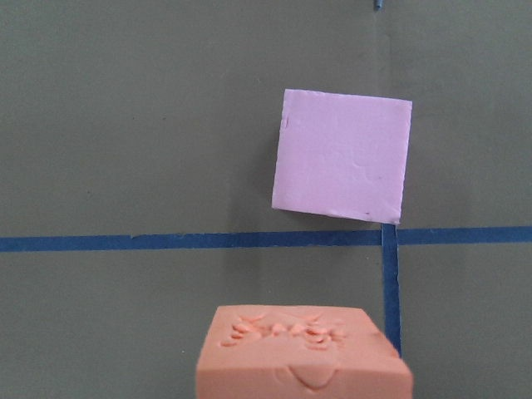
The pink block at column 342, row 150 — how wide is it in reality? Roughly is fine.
61 mm.
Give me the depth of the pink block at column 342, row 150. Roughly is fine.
187 mm.
